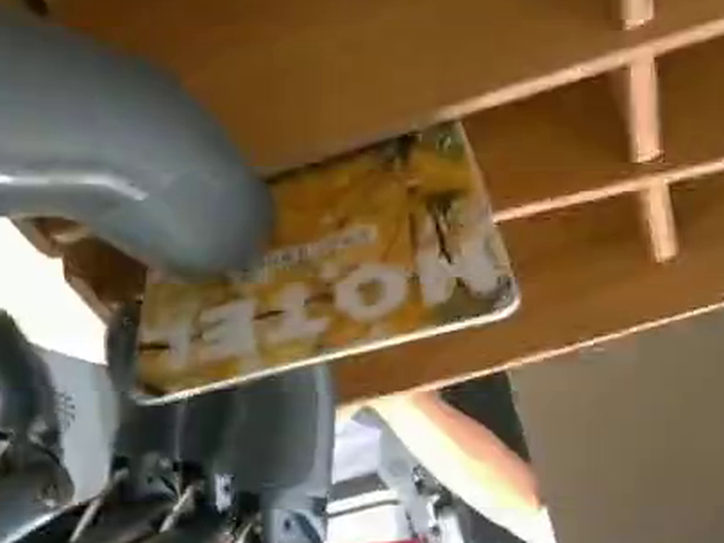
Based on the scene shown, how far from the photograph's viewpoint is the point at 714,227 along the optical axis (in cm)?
17.3

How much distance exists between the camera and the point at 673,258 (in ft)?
0.56

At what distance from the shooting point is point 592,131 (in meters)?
0.16

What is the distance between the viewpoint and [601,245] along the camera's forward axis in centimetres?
17.9

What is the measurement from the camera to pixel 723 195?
6.95 inches

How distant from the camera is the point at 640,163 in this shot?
0.15 m

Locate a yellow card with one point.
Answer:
(333, 272)

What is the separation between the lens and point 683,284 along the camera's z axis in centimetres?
16.9

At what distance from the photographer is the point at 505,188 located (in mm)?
162
